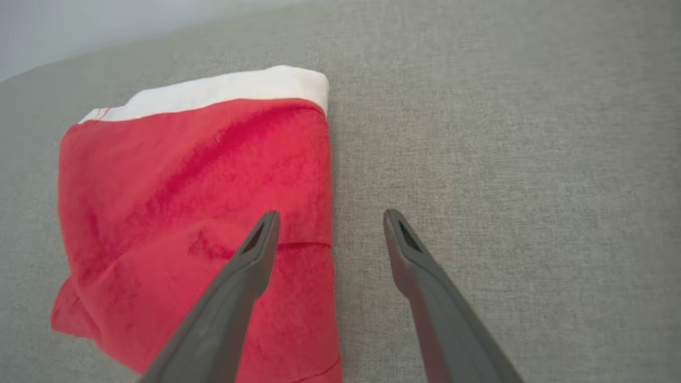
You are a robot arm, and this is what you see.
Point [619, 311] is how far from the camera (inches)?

Close to 5 inches.

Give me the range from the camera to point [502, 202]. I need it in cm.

It's roughly 14 centimetres from the lens.

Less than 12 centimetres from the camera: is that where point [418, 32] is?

No

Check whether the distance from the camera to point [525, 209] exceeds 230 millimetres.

No

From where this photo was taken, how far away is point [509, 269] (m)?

0.13 metres from the camera.

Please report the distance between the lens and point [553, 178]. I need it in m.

Estimated at 0.14 metres.

